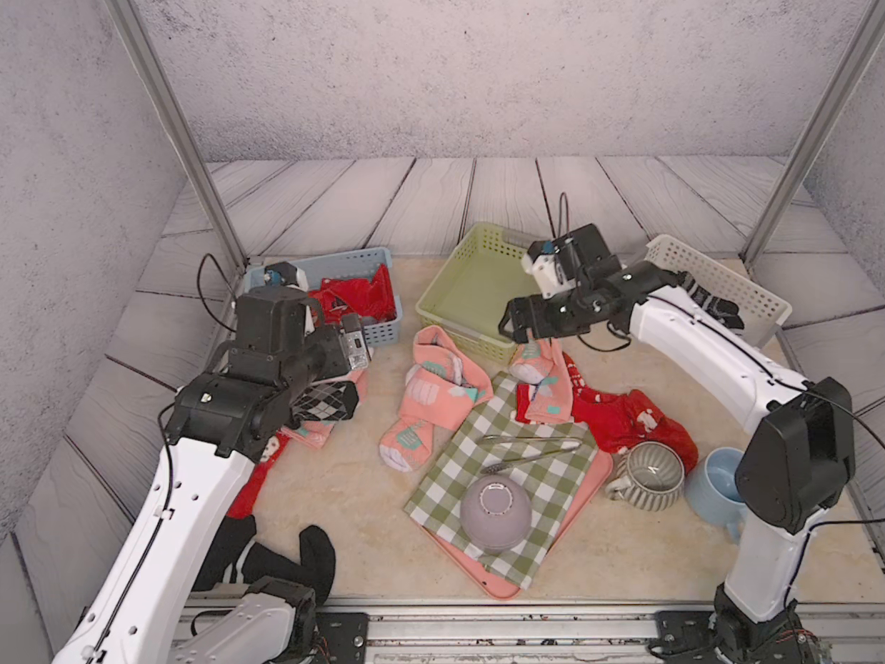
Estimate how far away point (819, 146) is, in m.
1.028
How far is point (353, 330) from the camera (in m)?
0.654
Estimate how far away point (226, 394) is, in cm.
47.3
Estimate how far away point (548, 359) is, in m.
1.019
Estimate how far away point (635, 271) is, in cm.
64.0
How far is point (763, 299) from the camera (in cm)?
107.0
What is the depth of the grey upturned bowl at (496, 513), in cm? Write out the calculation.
Actual span ~ 11.5 cm
Edge pixels: (459, 513), (533, 513)
Span in pixels = 533 - 459 = 74 px
Focal length ~ 540 px
Depth = focal length * actual span / span in pixels = 540 * 11.5 / 74 = 83.9 cm
